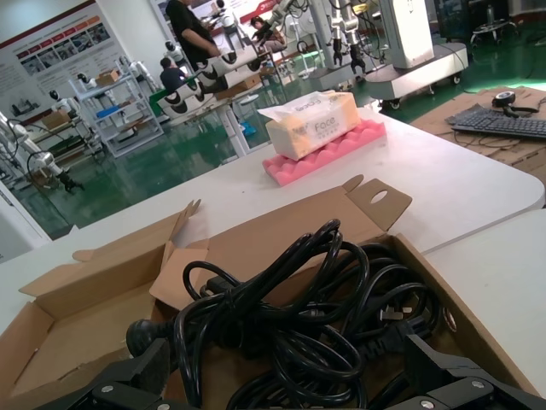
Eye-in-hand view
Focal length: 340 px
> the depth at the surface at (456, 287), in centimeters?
30.3 centimeters
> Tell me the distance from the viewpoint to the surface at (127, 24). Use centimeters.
617.4 centimeters
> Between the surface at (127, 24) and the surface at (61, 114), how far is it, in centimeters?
205.8 centimeters
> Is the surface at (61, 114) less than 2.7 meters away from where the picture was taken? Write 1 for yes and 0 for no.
0
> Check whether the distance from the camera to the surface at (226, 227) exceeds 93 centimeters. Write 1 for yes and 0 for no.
0
